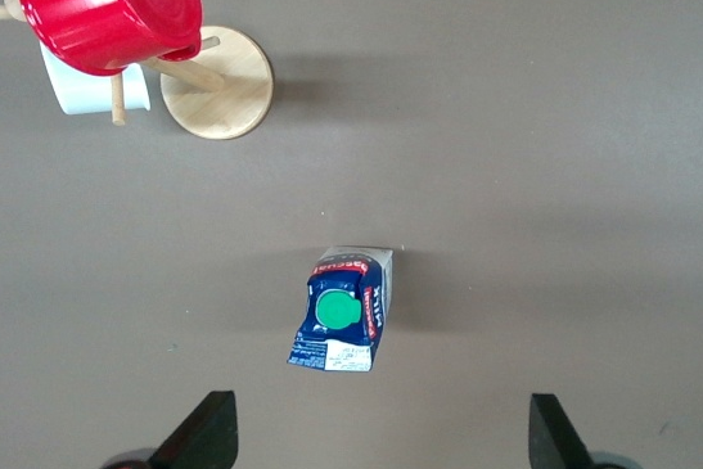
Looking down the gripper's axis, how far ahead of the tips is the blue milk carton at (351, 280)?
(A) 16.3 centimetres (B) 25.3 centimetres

B

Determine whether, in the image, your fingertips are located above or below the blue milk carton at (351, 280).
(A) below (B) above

A

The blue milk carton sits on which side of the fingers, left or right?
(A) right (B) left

B

